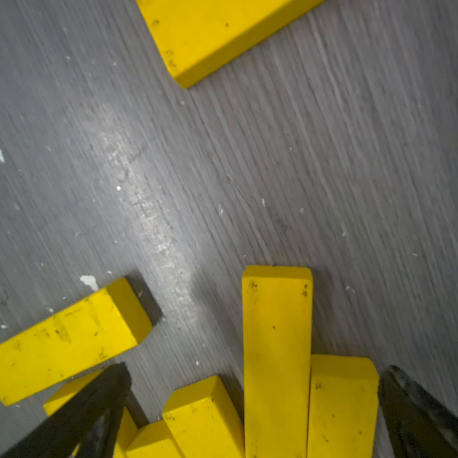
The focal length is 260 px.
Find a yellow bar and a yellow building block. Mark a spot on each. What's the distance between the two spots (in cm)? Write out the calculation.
Yellow bar: at (344, 379), depth ≈ 11.1 cm
Yellow building block: at (276, 288), depth ≈ 10.5 cm
Offset in the image plane ≈ 4.8 cm
Depth offset = 11.1 − 10.5 = 0.6 cm
Straight-line distance = √(offset in the image plane² + depth offset²) = √(4.8² + 0.6²) = 4.8 cm
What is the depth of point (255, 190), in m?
0.11
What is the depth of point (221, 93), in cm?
10.6
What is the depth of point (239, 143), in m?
0.11
